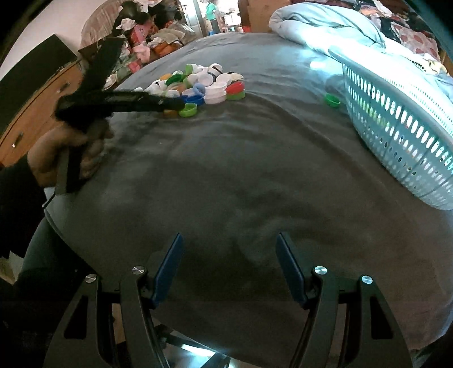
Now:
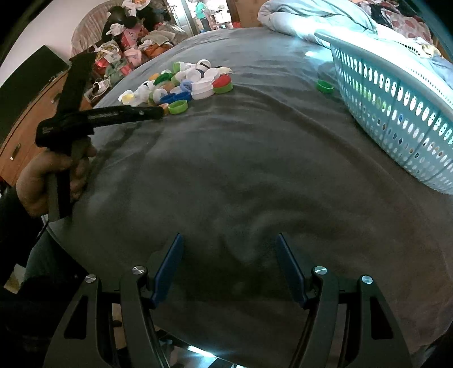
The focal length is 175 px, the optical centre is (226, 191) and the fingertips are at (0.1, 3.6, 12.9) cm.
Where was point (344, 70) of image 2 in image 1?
[353, 89]
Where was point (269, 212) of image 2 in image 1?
[275, 218]
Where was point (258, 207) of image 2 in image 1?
[266, 213]
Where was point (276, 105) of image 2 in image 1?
[286, 117]
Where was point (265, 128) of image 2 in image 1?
[276, 139]
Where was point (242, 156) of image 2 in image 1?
[254, 165]
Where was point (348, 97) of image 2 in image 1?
[355, 114]
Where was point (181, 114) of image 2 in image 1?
[192, 118]
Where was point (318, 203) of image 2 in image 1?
[321, 212]
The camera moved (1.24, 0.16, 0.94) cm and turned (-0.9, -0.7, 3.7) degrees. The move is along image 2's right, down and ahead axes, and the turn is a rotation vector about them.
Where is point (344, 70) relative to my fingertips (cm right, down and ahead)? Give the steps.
Match in image 1: (353, 89)
Lens distortion: too large to triangulate
Estimated depth ≈ 12.3 cm
Right of the camera ≈ 12.9 cm
Down from the camera ≈ -13.2 cm
From the fingertips = (right, down, depth) - fingertips = (12.9, -13.2, 12.3) - (0.1, 3.6, 12.9) = (12.8, -16.8, -0.6) cm
Is that point where the fingertips would close? no
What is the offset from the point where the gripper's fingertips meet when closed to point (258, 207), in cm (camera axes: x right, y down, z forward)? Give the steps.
Match in image 1: (266, 213)
Lens distortion: too large to triangulate
Estimated depth ≈ 13.6 cm
Right of the camera = (x - centre x) × depth / focal length = (258 - 226) × 13.6 / 175 = 2.5 cm
Down from the camera = (y - centre y) × depth / focal length = (207 - 191) × 13.6 / 175 = 1.2 cm
From the fingertips = (right, down, depth) - fingertips = (2.5, 1.2, 13.6) - (0.1, 3.6, 12.9) = (2.4, -2.4, 0.7) cm
Is that point where the fingertips would close? no
